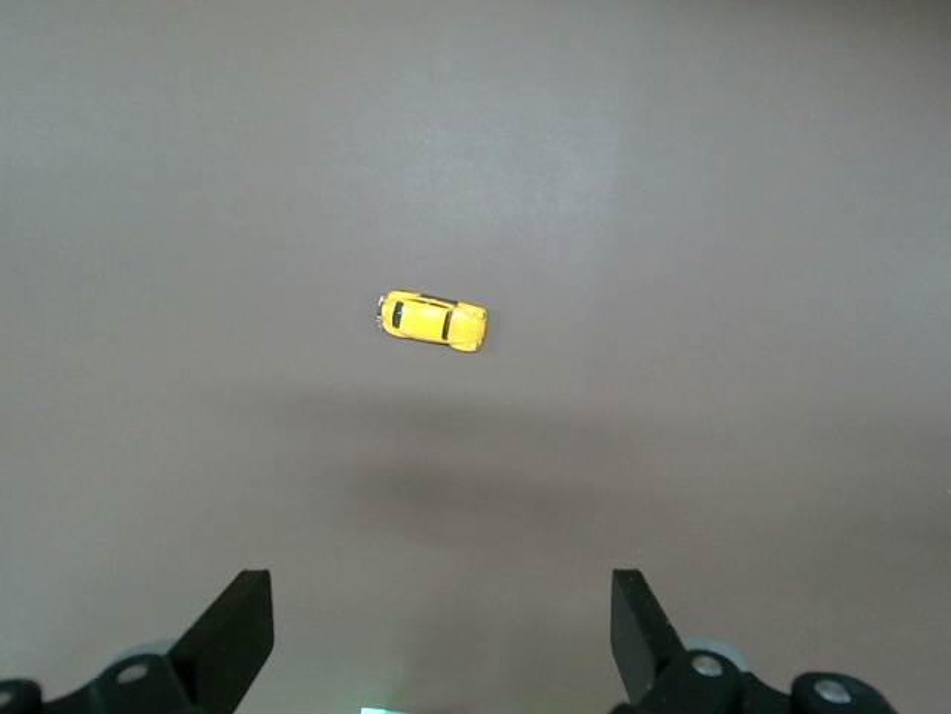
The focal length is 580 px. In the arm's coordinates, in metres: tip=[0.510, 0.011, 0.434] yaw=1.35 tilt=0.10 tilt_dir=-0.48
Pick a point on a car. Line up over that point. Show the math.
Car: pixel (407, 316)
Spot straight below the gripper: (481, 345)
Offset right in the picture ≈ -0.070 m
Offset up in the picture ≈ 0.034 m
Picture right, in the arm's axes = (cos(yaw), sin(yaw)) = (cos(1.35), sin(1.35)) = (0.219, 0.976)
Picture up, in the arm's axes = (-sin(yaw), cos(yaw)) = (-0.976, 0.219)
Move = offset right × picture right + offset up × picture up = -0.070 × (0.219, 0.976) + 0.034 × (-0.976, 0.219) = (-0.049, -0.061) m
Goal = tip + move = (0.510, 0.011) + (-0.049, -0.061) = (0.461, -0.050) m
Distance to move = √((-0.049)² + (-0.061)²) = 0.078 m
Lined up already (within 0.02 m)? 0.078 ≥ 0.02, so no
